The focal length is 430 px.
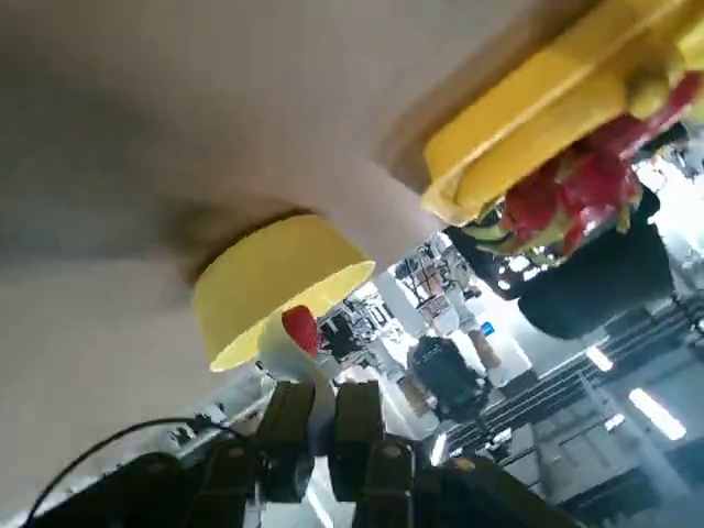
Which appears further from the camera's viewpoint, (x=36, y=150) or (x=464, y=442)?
(x=464, y=442)

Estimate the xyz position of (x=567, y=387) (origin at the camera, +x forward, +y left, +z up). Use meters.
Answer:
(6.197, -3.101, -1.748)

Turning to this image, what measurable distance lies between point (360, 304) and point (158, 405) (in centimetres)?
531.4

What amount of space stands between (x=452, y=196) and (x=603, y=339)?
22.640 feet

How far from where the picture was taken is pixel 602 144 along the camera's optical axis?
1.015ft

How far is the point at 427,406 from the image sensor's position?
224.0 cm

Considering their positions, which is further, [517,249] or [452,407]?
[452,407]

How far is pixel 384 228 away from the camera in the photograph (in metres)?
0.413

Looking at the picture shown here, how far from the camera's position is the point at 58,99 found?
0.331 ft

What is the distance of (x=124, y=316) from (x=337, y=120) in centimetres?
15.9

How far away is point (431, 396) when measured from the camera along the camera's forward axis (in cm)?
223.4

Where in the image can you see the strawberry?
[300,328]

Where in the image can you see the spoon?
(288, 353)

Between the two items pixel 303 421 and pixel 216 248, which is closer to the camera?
pixel 303 421

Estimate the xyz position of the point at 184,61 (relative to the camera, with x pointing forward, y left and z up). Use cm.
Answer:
(11.2, 4.6, 5.5)

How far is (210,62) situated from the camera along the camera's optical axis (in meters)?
0.118

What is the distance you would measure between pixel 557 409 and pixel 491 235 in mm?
6813

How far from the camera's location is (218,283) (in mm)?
225

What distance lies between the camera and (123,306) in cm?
22.3
